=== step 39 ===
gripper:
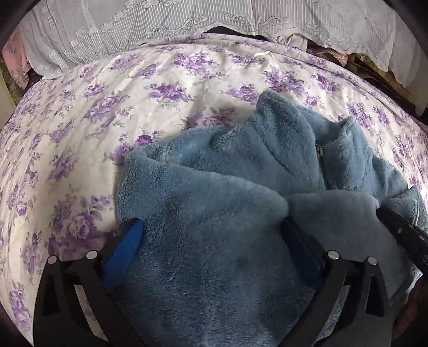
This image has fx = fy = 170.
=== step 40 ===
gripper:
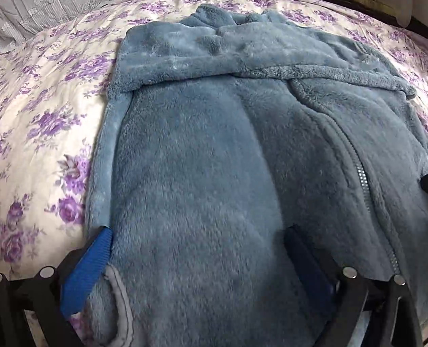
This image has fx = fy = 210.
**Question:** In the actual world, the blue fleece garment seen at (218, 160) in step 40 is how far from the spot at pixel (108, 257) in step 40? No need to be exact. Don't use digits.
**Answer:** three inches

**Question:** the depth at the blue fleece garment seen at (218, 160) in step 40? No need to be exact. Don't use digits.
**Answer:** five inches

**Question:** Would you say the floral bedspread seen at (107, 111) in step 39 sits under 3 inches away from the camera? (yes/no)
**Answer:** no

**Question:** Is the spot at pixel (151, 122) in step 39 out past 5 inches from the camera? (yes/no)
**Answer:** yes

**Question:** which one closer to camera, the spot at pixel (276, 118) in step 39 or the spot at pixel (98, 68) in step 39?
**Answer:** the spot at pixel (276, 118) in step 39

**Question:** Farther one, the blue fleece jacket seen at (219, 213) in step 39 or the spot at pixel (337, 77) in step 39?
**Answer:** the spot at pixel (337, 77) in step 39

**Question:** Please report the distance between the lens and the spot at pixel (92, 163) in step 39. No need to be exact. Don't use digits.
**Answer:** five inches

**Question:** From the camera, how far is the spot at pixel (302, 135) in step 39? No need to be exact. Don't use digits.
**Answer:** five inches

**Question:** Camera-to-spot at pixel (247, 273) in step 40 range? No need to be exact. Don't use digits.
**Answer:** three inches

